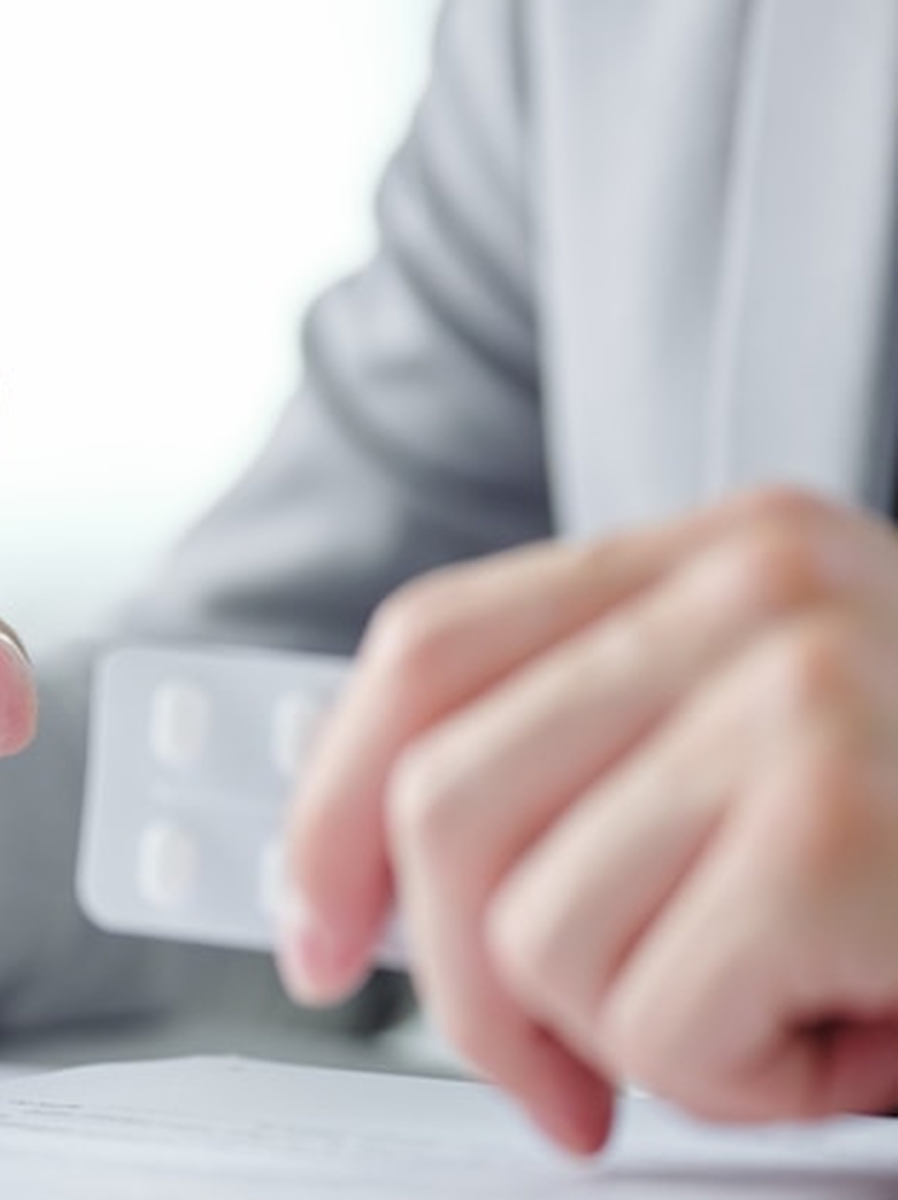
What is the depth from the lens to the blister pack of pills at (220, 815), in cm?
62.7
